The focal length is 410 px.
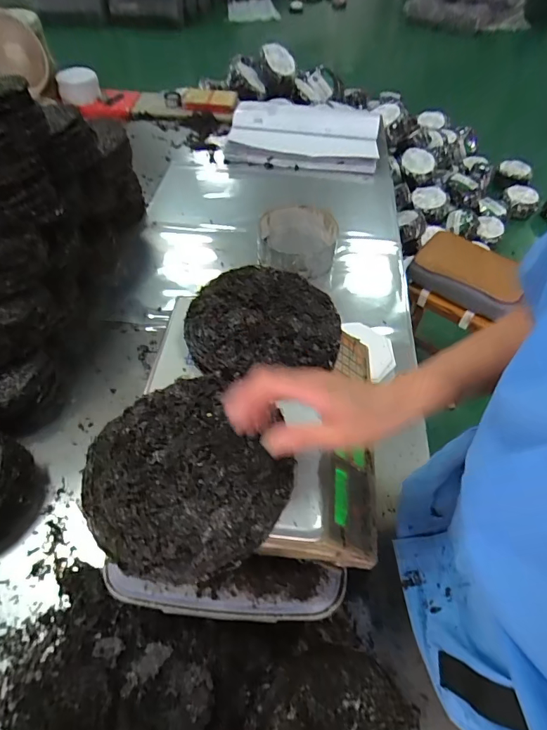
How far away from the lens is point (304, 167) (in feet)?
4.479

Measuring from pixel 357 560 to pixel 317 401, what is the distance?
9.56 inches

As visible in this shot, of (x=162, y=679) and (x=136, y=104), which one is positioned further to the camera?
(x=136, y=104)

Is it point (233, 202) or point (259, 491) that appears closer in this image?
point (259, 491)

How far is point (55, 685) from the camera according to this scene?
52.3cm

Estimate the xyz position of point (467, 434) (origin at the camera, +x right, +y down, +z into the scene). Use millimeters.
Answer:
(234, 84, 489)

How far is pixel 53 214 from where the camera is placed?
2.703ft

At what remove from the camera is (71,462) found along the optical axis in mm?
729

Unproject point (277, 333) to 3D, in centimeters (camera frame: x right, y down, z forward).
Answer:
(0.5, -4.1, 52.9)

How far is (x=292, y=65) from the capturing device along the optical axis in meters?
2.026

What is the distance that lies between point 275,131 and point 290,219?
52.6cm

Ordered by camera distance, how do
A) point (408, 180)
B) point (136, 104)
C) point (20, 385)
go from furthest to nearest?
1. point (408, 180)
2. point (136, 104)
3. point (20, 385)

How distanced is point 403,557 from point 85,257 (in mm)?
902

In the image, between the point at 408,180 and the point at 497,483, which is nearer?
the point at 497,483

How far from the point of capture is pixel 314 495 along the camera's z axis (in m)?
0.436

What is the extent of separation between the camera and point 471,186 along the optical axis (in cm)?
217.6

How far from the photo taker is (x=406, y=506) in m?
0.543

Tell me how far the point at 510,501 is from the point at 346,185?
1.304 meters

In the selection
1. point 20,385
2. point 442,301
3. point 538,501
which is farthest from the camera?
point 442,301

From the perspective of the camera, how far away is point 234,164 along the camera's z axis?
1353mm

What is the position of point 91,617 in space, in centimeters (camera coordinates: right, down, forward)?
(-26.1, 36.0, 58.0)

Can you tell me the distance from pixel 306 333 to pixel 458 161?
2.324 m

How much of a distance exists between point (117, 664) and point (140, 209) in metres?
1.040
